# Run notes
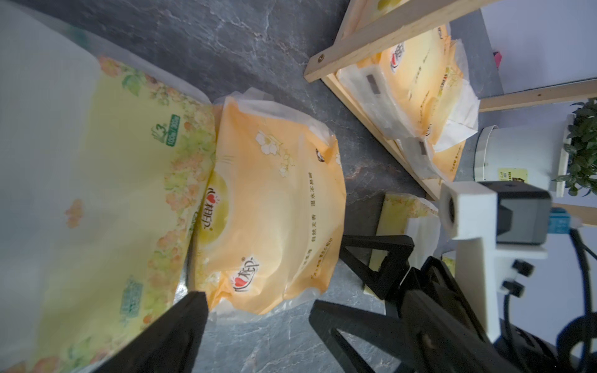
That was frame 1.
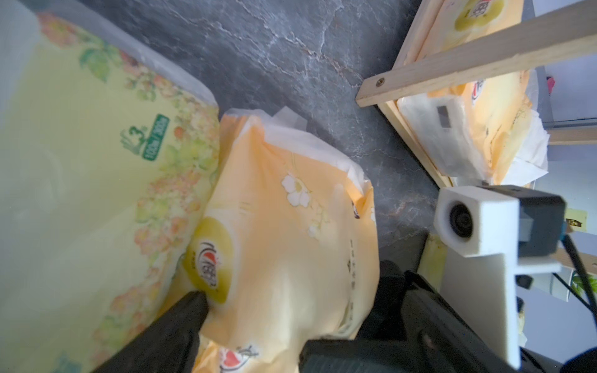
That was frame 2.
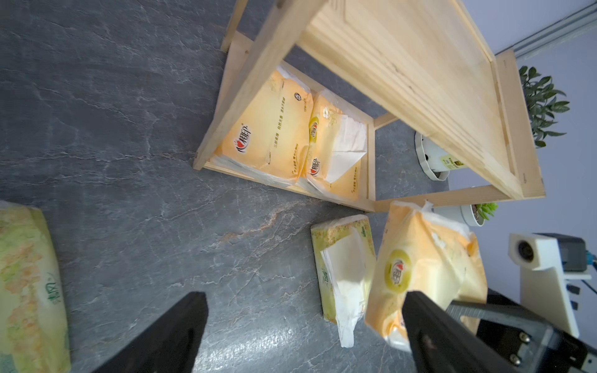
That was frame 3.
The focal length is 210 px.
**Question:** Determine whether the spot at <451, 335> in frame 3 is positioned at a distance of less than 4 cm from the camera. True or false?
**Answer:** false

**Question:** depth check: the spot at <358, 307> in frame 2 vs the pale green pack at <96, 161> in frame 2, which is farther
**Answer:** the spot at <358, 307> in frame 2

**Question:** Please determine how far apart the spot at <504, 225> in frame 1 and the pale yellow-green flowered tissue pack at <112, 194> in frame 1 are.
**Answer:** 19.8 cm

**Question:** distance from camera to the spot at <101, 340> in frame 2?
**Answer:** 6.6 cm

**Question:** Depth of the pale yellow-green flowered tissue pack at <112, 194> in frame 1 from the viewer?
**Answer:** 9.3 cm

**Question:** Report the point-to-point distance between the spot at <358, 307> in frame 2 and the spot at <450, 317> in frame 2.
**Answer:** 4.2 cm

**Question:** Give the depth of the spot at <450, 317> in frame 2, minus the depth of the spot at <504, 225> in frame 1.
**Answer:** -3.8 cm

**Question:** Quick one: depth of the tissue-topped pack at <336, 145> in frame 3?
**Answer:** 29.7 cm

